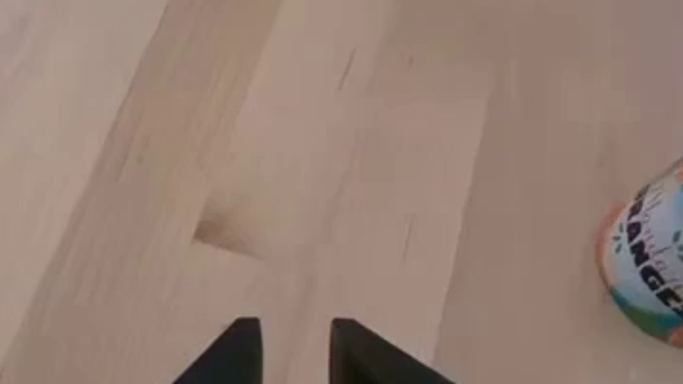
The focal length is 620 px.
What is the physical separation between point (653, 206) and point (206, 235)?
0.151 metres

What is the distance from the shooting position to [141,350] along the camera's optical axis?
0.205 m

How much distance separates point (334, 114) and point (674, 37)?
15.3 cm

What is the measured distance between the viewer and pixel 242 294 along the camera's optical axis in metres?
0.220

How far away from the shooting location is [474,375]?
0.220 metres

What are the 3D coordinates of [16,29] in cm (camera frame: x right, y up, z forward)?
(-13.8, 7.0, 25.3)

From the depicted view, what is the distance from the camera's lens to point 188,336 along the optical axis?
8.26 inches

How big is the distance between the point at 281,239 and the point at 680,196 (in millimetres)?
128

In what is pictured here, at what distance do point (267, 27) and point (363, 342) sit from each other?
203 mm

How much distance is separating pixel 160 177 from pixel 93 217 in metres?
0.030

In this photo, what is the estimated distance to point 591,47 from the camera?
29.0 cm

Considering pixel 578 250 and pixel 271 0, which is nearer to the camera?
pixel 578 250

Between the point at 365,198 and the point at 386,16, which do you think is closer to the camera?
the point at 365,198

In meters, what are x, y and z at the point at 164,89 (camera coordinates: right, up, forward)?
(-0.073, 0.042, 0.251)

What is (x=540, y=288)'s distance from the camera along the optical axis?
0.238 meters

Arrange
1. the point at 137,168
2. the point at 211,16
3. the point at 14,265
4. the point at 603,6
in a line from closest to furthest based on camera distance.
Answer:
1. the point at 14,265
2. the point at 137,168
3. the point at 211,16
4. the point at 603,6

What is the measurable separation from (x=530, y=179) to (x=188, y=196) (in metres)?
0.133

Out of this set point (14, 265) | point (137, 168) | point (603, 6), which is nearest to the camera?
point (14, 265)

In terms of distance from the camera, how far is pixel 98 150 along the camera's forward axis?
23.5 cm

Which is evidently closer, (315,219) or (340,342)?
(340,342)

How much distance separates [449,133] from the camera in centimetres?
26.2

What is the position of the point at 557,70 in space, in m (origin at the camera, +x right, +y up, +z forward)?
(0.088, 0.050, 0.283)

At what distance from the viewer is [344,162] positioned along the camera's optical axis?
0.249 m
